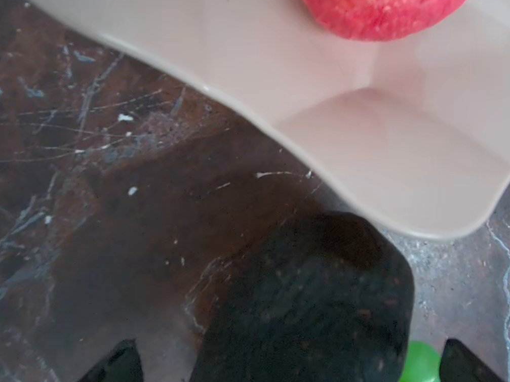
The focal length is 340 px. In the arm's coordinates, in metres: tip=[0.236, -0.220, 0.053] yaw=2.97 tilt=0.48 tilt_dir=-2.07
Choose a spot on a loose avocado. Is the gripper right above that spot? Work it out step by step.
Loose avocado: pixel (300, 337)
Where the gripper would land: (287, 362)
Offset right in the image ≈ 0.003 m
Offset up in the image ≈ 0.009 m
Image right, in the arm's axes = (cos(yaw), sin(yaw)) = (cos(2.97), sin(2.97)) = (-0.985, 0.171)
Image up, in the arm's axes = (-sin(yaw), cos(yaw)) = (-0.171, -0.985)
Move = offset right · image right + offset up · image up = 0.003 · (-0.985, 0.171) + 0.009 · (-0.171, -0.985) = (-0.004, -0.008) m
Target = tip + move = (0.236, -0.220) + (-0.004, -0.008) = (0.232, -0.228) m
Distance to move = √((-0.004)² + (-0.008)²) = 0.009 m
Lined up (within 0.02 m)? 0.009 < 0.02, so yes
